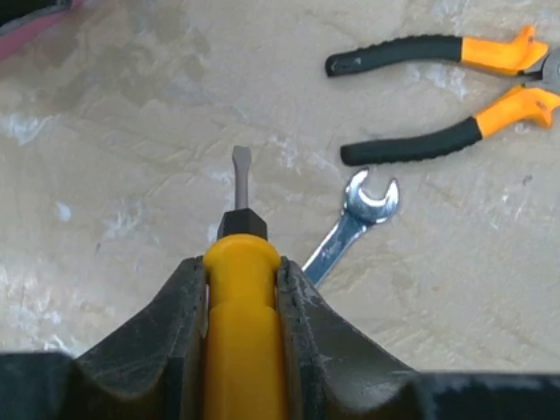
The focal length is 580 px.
[request] How far is the surface at (548, 146) from me, looking through this camera?
(A) 26 cm
(B) 14 cm
(C) 8 cm
[reply] (A)
[request] Which has the larger depth value, the surface at (222, 342) or the surface at (215, 162)?
(A) the surface at (215, 162)
(B) the surface at (222, 342)
[reply] (A)
[request] How far away from the viewer does the surface at (202, 3) sit?
(A) 27 cm
(B) 17 cm
[reply] (A)
[request] Does the gap between the lens and the surface at (270, 256) exceed 30 cm?
(A) No
(B) Yes
[reply] (A)
[request] Find the distance between the surface at (424, 90) and the surface at (84, 340).
(A) 41 cm
(B) 20 cm
(C) 60 cm
(D) 29 cm
[reply] (B)
[request] Can you tell how far the surface at (84, 340) is from the camera?
(A) 28 cm
(B) 14 cm
(C) 58 cm
(D) 7 cm
[reply] (A)
